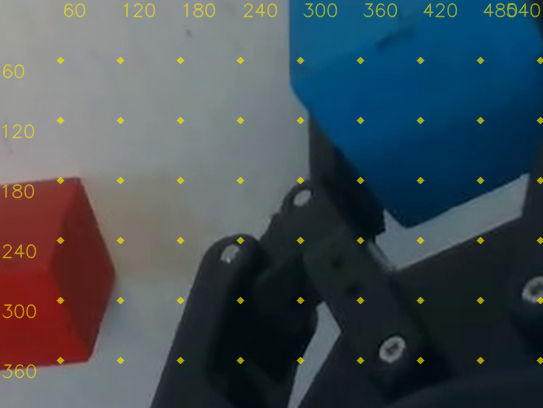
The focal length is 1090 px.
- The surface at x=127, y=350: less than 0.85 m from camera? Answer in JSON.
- {"estimate": true}
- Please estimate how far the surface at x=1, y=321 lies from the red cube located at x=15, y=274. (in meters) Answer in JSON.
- {"estimate_m": 0.024}
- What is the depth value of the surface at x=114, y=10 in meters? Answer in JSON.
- {"estimate_m": 0.363}
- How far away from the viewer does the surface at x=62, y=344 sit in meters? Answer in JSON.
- {"estimate_m": 0.391}
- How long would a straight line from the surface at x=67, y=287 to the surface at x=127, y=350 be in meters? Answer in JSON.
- {"estimate_m": 0.087}
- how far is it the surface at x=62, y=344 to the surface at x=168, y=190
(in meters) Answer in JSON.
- {"estimate_m": 0.068}
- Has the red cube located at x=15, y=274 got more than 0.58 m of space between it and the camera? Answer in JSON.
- {"estimate": false}
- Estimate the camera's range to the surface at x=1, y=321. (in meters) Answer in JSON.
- {"estimate_m": 0.386}
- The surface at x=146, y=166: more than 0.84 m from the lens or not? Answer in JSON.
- {"estimate": false}
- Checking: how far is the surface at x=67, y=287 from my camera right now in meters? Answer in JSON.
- {"estimate_m": 0.383}
